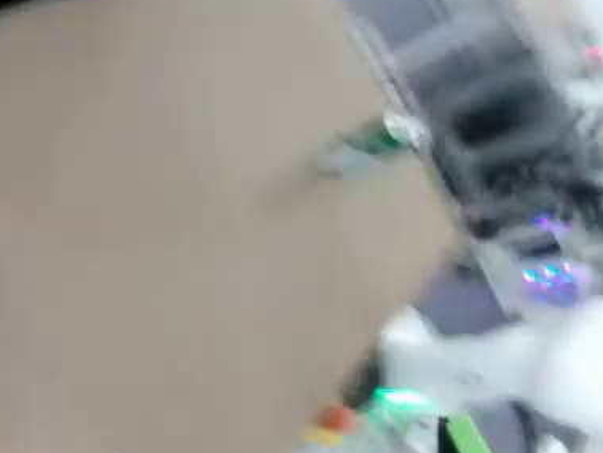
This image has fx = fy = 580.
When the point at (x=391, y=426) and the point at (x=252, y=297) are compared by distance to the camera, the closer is the point at (x=252, y=297).
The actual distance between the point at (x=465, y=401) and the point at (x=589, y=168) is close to 1.743 m.
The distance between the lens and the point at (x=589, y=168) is 2.225 m.
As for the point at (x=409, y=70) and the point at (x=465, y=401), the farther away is the point at (x=409, y=70).
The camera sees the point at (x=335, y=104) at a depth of 0.844 m.
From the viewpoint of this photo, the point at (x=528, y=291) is 2.872 m away.
